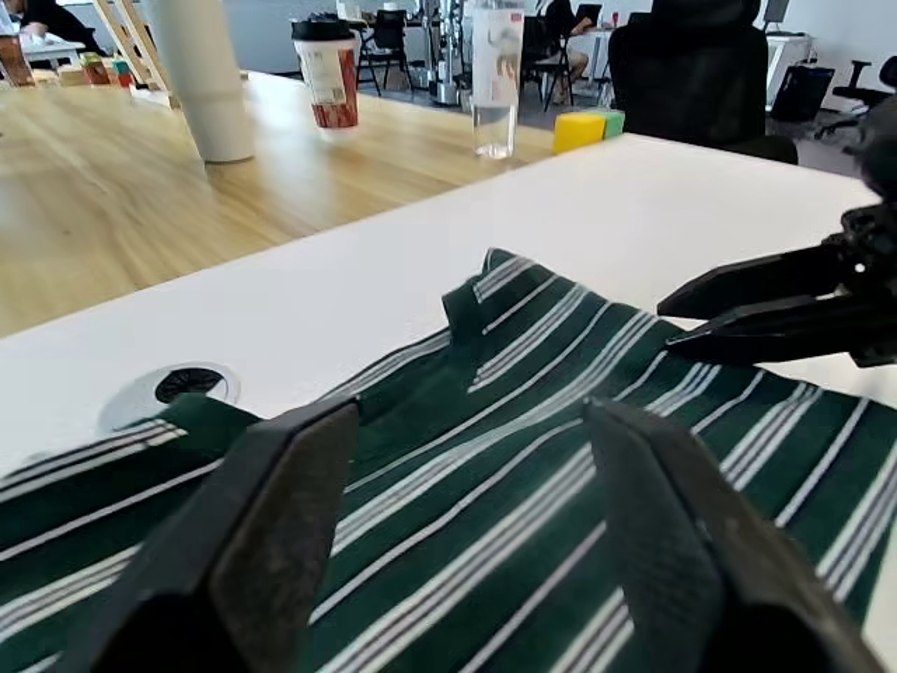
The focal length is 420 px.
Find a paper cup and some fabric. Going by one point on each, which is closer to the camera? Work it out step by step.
Paper cup: pixel (325, 70), depth: about 54.6 cm
Fabric: pixel (559, 461), depth: about 18.2 cm
Comparison: 18.2 < 54.6
Closer: fabric
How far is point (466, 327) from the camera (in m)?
0.239
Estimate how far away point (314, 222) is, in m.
0.391
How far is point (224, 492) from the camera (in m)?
0.060
